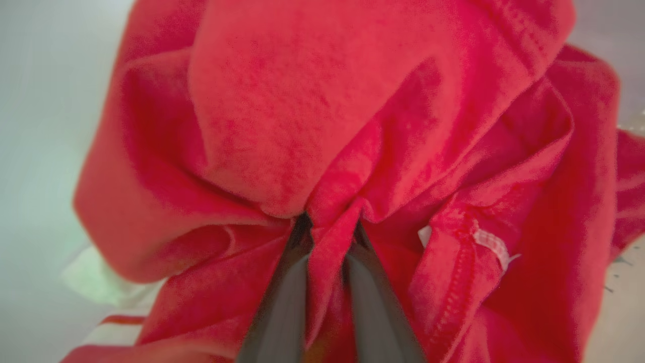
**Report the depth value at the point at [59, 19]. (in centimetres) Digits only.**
8.0

